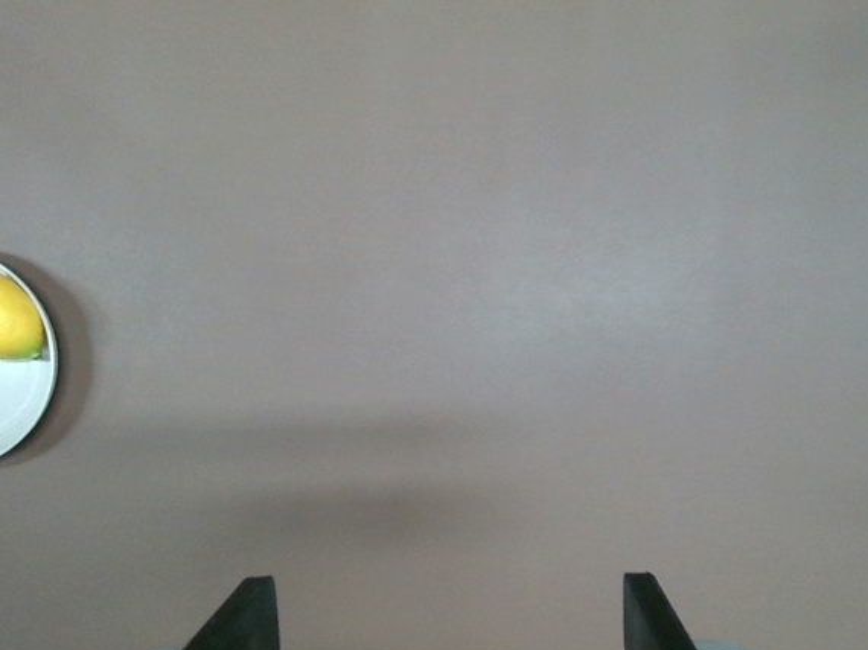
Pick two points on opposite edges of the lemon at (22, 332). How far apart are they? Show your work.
Actual span ≈ 5.9 cm
Edge pixels: (22, 288), (22, 358)
Apparent span = 358 − 288 = 70 px
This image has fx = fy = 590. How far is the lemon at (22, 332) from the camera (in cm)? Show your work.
Distance = focal length × actual span ÷ apparent span = 590 × 5.9 ÷ 70 = 49.7 cm
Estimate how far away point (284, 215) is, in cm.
52.2
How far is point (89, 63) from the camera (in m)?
0.514
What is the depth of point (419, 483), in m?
0.534
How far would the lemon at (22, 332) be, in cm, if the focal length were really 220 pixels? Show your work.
Distance = focal length × actual span ÷ apparent span = 220 × 5.9 ÷ 70 = 18.5 cm
